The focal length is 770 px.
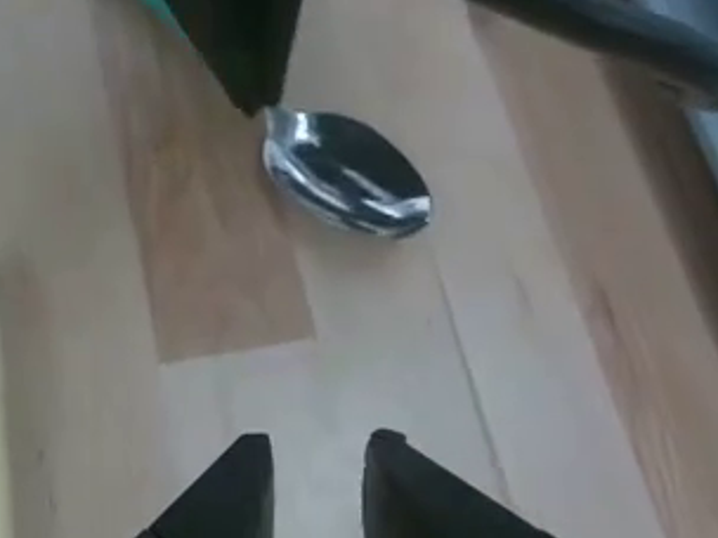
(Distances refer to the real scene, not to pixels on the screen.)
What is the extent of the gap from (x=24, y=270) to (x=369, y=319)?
0.330 feet

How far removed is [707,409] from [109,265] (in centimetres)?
18.9

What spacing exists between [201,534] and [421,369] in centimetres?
16.3

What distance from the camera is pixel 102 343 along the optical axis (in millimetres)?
202

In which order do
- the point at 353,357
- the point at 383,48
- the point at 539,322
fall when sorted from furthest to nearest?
the point at 383,48, the point at 539,322, the point at 353,357

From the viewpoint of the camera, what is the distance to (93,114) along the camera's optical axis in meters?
0.231

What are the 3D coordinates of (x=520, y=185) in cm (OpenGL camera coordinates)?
(5.2, 2.7, -26.9)

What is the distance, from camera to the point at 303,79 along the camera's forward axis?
260 mm

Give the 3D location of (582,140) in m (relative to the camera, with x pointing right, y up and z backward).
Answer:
(0.076, 0.044, -0.285)

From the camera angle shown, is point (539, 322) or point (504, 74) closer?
point (539, 322)

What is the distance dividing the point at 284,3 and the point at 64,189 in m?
0.081

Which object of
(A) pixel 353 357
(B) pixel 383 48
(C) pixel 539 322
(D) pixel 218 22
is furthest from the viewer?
(B) pixel 383 48

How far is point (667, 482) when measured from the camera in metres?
0.239

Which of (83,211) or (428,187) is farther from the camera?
(428,187)

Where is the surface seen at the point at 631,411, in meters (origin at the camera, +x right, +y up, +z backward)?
(0.082, -0.044, -0.245)

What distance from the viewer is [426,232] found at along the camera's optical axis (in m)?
0.250

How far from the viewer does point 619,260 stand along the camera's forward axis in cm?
26.8

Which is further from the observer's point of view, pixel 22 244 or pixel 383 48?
pixel 383 48

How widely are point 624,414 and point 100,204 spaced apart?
170 mm

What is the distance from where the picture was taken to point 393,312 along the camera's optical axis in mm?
234

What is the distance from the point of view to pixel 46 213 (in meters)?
0.213

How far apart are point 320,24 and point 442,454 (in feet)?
0.495

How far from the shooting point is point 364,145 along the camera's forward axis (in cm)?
24.3
